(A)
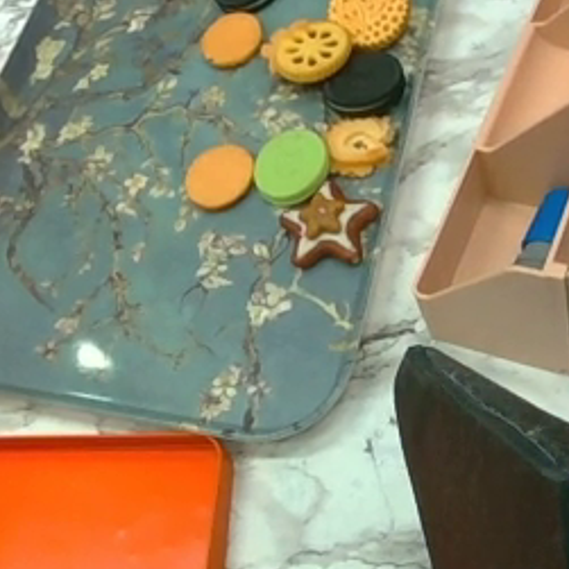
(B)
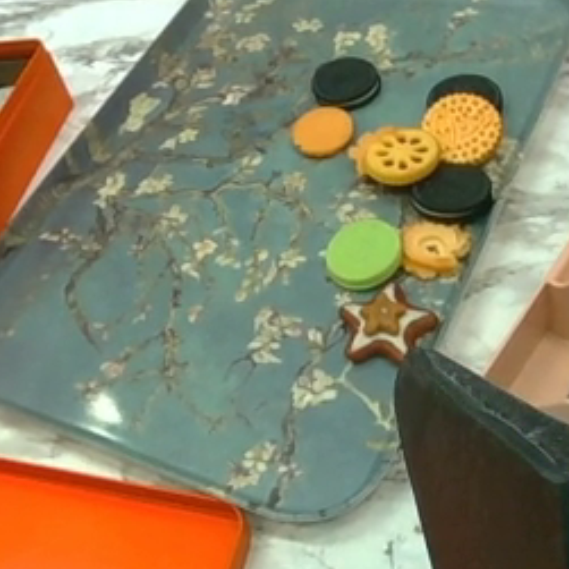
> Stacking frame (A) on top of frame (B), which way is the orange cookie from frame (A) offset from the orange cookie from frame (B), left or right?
left
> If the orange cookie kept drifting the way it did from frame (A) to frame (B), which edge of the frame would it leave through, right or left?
right
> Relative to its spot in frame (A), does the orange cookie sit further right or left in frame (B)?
right
